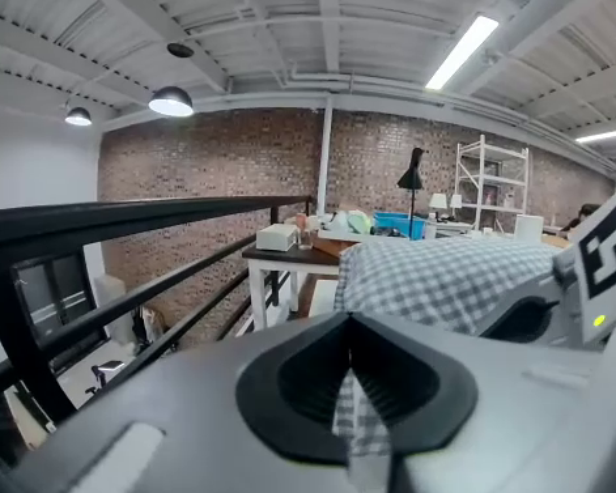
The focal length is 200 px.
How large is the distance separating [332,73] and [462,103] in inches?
77.28

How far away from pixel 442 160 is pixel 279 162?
8.613ft

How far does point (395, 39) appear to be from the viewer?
1402mm

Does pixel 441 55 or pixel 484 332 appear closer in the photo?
pixel 484 332

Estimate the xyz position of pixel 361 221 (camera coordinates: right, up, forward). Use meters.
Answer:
(0.223, 0.102, 0.798)

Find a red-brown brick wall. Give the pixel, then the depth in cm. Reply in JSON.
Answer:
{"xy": [208, 161], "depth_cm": 315.6}

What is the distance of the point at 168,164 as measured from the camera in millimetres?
3323

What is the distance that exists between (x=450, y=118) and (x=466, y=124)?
0.31 m

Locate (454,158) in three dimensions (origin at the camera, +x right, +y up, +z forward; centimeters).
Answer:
(231.2, 136.0, 240.2)

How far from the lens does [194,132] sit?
10.135 feet

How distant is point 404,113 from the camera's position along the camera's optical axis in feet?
7.77

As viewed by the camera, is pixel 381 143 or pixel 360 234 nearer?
pixel 360 234

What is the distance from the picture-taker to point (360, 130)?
2595mm

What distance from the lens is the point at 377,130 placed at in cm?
254.6

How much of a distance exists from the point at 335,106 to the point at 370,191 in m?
1.46

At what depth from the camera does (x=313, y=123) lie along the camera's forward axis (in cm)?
270.6

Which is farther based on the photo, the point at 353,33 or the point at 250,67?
the point at 250,67

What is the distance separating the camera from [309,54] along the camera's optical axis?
194.5 cm
